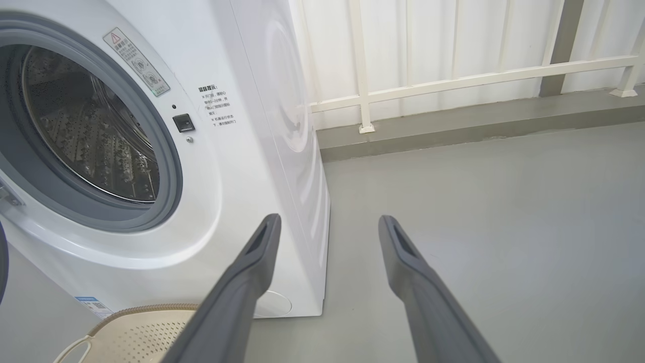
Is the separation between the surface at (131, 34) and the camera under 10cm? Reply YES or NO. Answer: NO
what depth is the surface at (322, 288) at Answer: Estimated at 54.5cm.
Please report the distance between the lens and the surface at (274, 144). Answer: That's 34.7cm.
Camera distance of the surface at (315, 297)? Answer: 47.5cm or so.
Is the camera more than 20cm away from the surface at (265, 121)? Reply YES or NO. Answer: YES
